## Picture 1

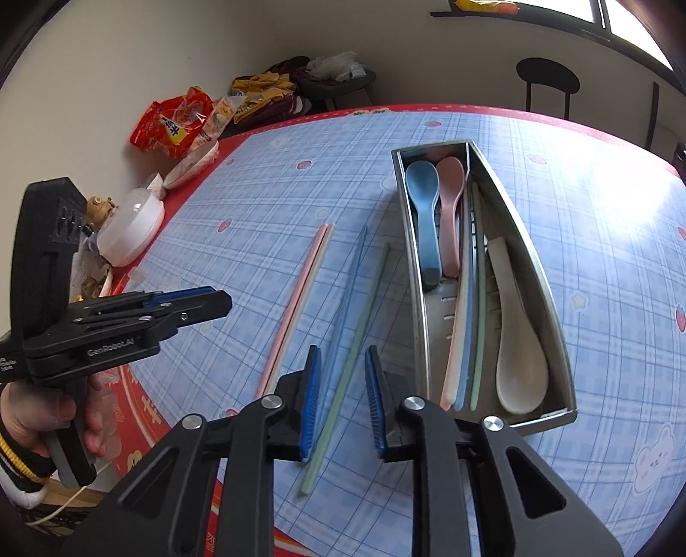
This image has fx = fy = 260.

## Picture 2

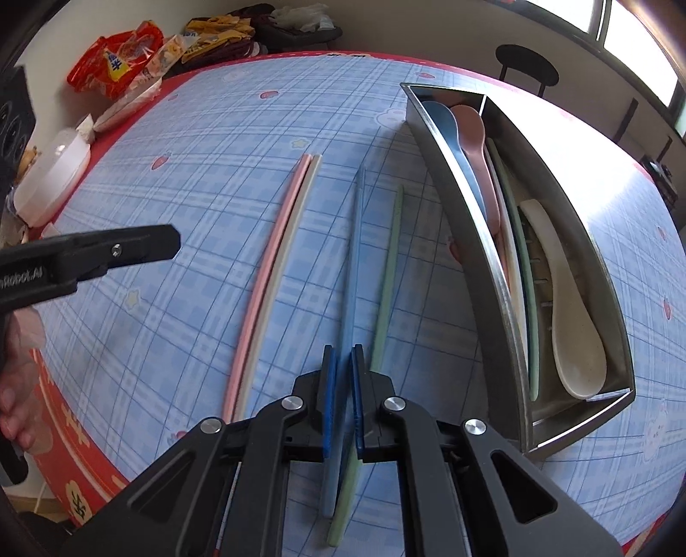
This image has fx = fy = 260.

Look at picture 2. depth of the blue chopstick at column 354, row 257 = 154 millimeters
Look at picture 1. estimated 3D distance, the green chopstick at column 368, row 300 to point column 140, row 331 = 172 millimeters
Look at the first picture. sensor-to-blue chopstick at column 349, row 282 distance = 238 millimeters
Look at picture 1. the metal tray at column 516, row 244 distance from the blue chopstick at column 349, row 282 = 148 millimeters
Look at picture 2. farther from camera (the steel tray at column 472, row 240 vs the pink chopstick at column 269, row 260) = the pink chopstick
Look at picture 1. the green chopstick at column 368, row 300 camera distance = 222 millimeters
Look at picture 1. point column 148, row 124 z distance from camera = 545 millimeters
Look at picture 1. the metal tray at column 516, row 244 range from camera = 168 millimeters
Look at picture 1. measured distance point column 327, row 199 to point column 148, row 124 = 754 millimeters
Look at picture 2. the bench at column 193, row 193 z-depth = 192 millimeters
